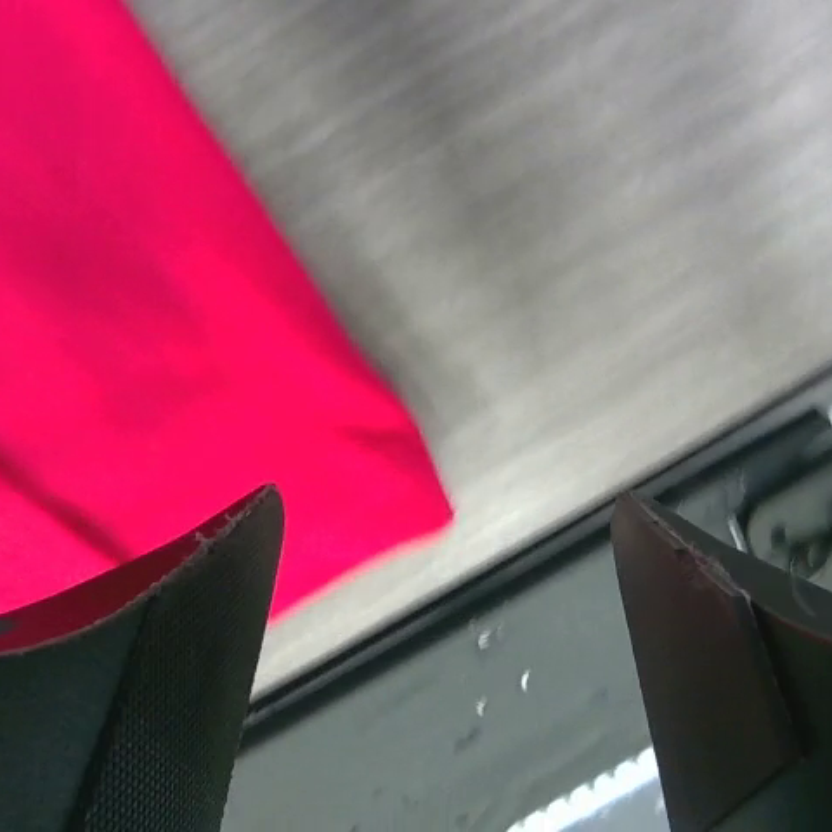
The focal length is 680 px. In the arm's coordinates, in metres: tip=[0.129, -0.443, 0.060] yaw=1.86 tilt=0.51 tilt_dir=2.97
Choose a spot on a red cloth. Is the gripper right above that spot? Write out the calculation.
Red cloth: at (129, 356)
Where the gripper would land: (419, 430)
Gap right in the picture: about -0.069 m
Gap up in the picture: about 0.026 m
Picture right, in the arm's axes = (cos(yaw), sin(yaw)) = (cos(1.86), sin(1.86)) = (-0.285, 0.958)
Picture up, in the arm's axes = (-sin(yaw), cos(yaw)) = (-0.958, -0.285)
Move = gap right * picture right + gap up * picture up = -0.069 * (-0.285, 0.958) + 0.026 * (-0.958, -0.285) = (-0.005, -0.074) m
New position = tip + move = (0.129, -0.443) + (-0.005, -0.074) = (0.124, -0.517) m
Length of the move = sqrt((-0.005)^2 + (-0.074)^2) = 0.074 m
Lined up (within 0.02 m)? 0.074 >= 0.02, so no
